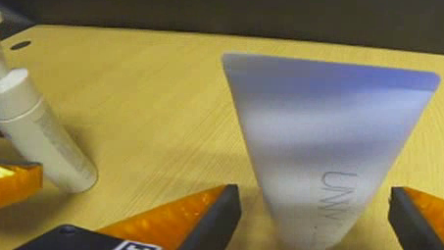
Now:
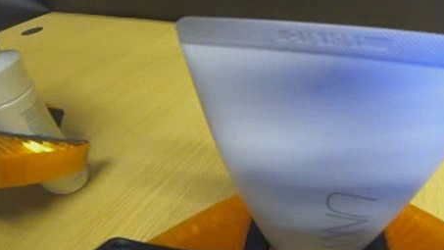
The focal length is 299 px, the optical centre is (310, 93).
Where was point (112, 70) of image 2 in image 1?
[104, 83]
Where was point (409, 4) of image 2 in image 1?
[385, 5]
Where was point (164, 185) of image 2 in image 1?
[168, 192]
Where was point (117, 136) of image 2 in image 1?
[118, 148]
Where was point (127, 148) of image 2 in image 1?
[130, 159]
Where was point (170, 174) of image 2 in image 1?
[172, 180]
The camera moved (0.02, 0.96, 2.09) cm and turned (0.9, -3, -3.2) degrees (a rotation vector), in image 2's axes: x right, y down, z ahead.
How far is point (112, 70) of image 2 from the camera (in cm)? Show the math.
Same point in image 1: (104, 83)
Lens distortion: too large to triangulate
Depth ≈ 35.2 cm
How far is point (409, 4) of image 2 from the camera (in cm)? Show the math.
Same point in image 1: (385, 5)
Lens distortion: too large to triangulate
Depth ≈ 39.3 cm
